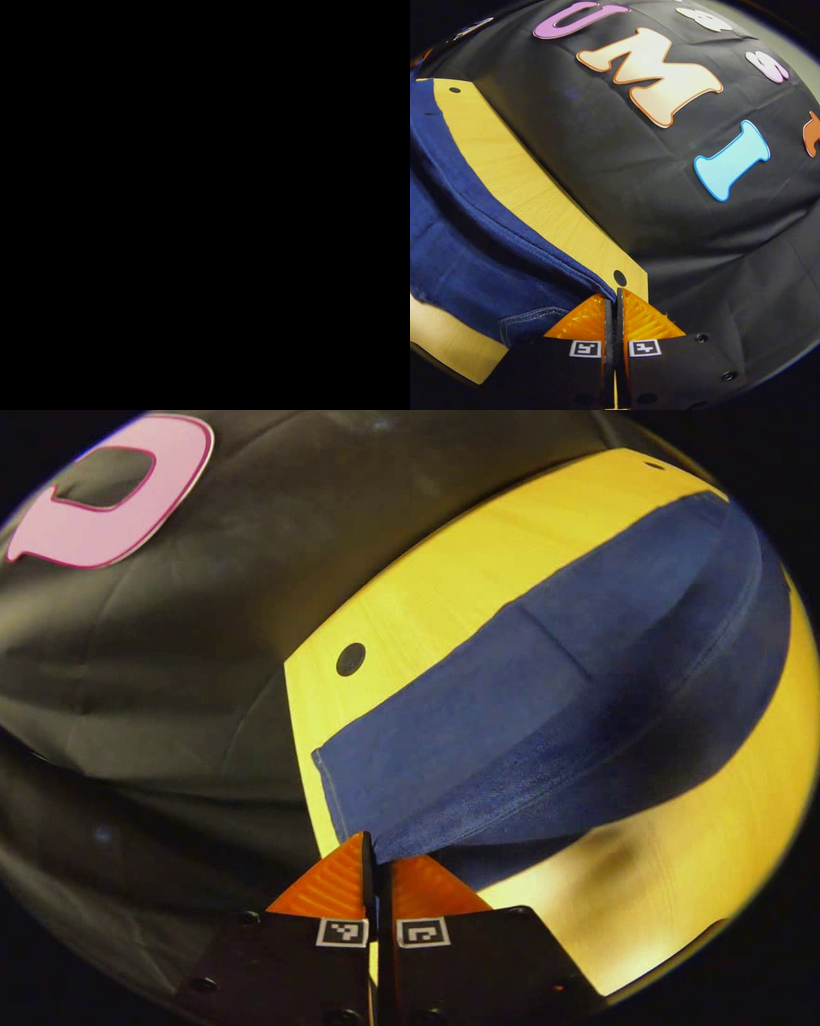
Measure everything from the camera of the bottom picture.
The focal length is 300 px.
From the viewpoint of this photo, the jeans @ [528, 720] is 25 centimeters away.
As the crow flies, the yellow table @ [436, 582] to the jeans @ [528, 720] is 29 centimeters.
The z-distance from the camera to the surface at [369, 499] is 36 centimeters.
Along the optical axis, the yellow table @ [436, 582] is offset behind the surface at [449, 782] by 13 centimeters.
